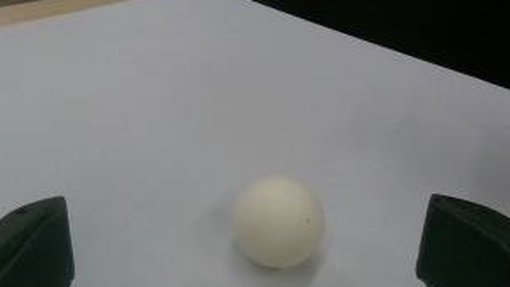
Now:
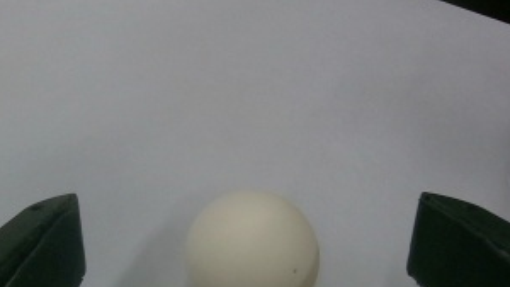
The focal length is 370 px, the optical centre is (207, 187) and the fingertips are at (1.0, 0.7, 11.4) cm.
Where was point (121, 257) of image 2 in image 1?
[176, 229]
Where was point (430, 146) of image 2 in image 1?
[414, 167]
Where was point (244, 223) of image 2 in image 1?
[274, 191]
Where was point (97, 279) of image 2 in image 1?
[151, 248]
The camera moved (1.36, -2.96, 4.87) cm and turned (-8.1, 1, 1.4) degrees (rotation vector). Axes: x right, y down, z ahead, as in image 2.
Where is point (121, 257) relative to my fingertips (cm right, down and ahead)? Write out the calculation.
In image 1: (176, 229)
Lens distortion: small
Corrected for the turn = (176, 229) rotated by (8.1, -1, -1.4) degrees = (170, 177)
Shift in y = 177 - 257 = -80 px
Pixels from centre = 177 - 187 = -10 px
Depth = (focal length * move down - pixels from centre * move ahead) / shift = (370 * (-2.96) - (-10) * 4.87) / (-80) = (-1095.2 - (-48.7)) / (-80) = -1046.5 / (-80) = 13.1 cm
Right of the camera = (x - centre x) * depth / focal length = (121 - 207) * 13.1 / 370 = -3.0 cm
Down from the camera = (y - centre y) * depth / focal length = (257 - 187) * 13.1 / 370 = 2.5 cm
From the fingertips = (right, down, depth) - fingertips = (-3.0, 2.5, 13.1) - (1.0, 0.7, 11.4) = (-4.0, 1.8, 1.7) cm
Between the fingers? no
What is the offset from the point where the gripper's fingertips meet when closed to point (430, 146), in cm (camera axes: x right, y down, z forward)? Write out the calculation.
In image 1: (414, 167)
Lens distortion: small
Corrected for the turn = (414, 167) rotated by (8.1, -1, -1.4) degrees = (408, 109)
Shift in y = 109 - 146 = -37 px
Pixels from centre = 109 - 187 = -78 px
Depth = (focal length * move down - pixels from centre * move ahead) / shift = (370 * (-2.96) - (-78) * 4.87) / (-37) = (-1095.2 - (-379.86)) / (-37) = -715.34 / (-37) = 19.3 cm
Right of the camera ≈ 11.8 cm
Down from the camera ≈ -2.1 cm
From the fingertips = (right, down, depth) - fingertips = (11.8, -2.1, 19.3) - (1.0, 0.7, 11.4) = (10.8, -2.8, 7.9) cm
Between the fingers? no
